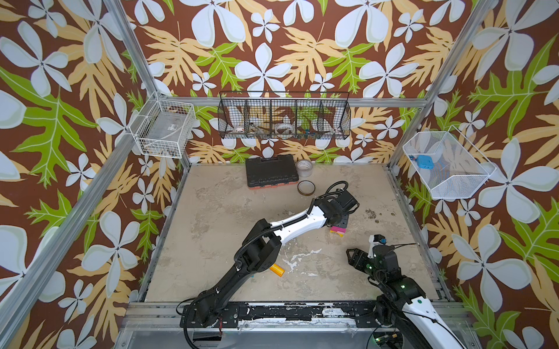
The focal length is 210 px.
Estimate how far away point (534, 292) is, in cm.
54.9
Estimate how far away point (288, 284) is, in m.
0.823
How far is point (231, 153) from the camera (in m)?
1.210
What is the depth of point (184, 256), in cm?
89.1
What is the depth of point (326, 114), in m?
0.988
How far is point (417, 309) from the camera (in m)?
0.546
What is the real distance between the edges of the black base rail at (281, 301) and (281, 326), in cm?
7.6
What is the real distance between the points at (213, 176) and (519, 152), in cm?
118.6
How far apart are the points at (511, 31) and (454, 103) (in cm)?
24.2
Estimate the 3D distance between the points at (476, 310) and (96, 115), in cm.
136.6
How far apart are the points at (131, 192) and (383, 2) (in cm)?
109.3
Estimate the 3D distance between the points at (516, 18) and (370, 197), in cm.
75.2
